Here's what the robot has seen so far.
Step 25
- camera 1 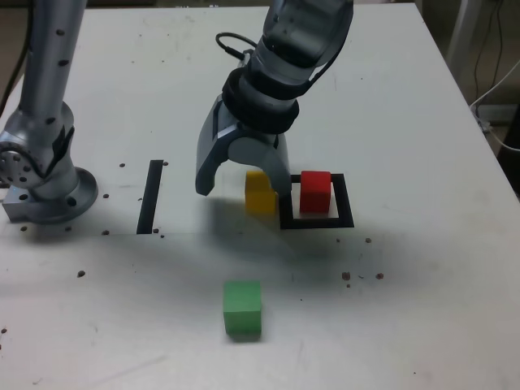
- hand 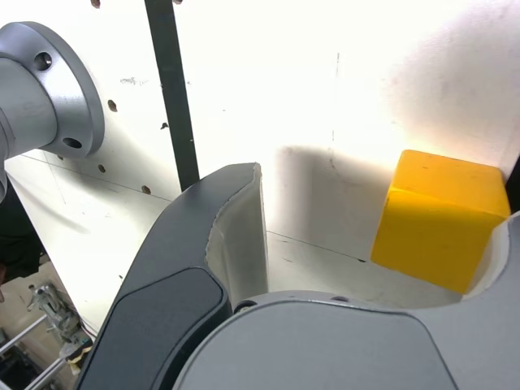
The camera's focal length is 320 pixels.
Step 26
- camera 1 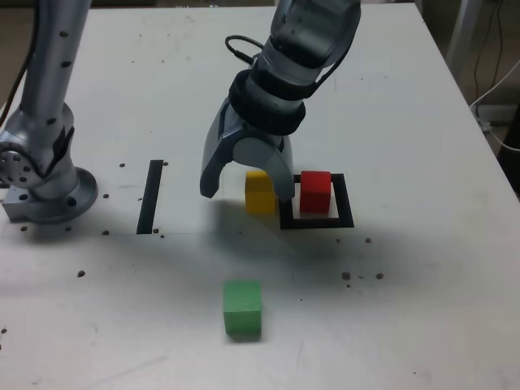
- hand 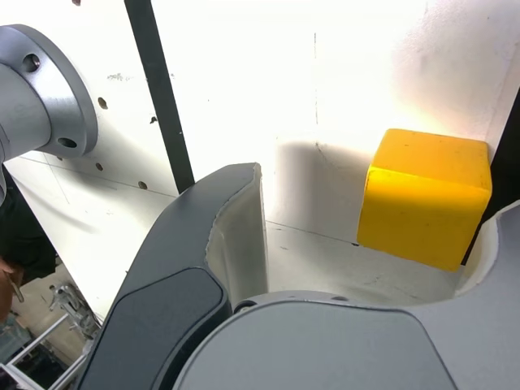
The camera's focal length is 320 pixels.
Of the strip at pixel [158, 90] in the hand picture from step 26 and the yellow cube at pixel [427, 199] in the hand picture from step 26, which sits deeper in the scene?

The strip

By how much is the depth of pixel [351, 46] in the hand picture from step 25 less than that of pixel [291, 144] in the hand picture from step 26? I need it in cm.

3.7 centimeters

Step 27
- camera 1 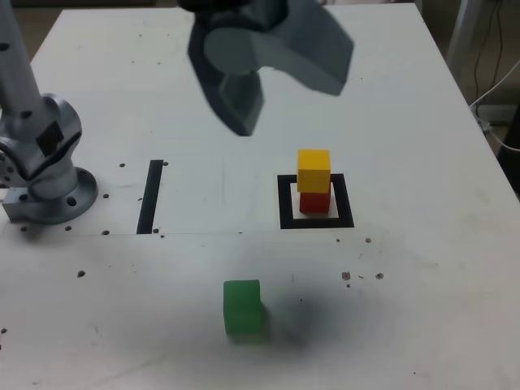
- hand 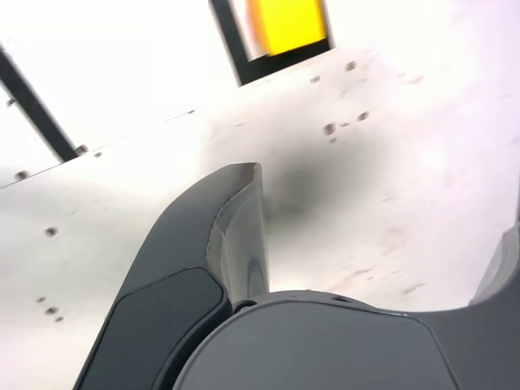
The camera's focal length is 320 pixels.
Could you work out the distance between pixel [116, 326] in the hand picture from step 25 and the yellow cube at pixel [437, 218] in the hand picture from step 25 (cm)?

11.2 centimeters

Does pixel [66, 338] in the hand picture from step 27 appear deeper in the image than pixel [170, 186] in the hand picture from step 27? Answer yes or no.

Yes

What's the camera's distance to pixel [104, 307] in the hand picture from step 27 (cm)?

40.0 centimeters

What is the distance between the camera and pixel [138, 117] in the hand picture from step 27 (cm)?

30.2 centimeters

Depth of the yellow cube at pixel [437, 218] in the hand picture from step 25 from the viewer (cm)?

11.8 centimeters

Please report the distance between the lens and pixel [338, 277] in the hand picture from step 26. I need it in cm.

21.4 centimeters

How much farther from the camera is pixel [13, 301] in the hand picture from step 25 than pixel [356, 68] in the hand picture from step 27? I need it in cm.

314.8 centimeters

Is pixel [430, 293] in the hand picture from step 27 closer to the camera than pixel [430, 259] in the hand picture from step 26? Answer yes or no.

No

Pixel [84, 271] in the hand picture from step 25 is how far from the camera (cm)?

41.9 centimeters

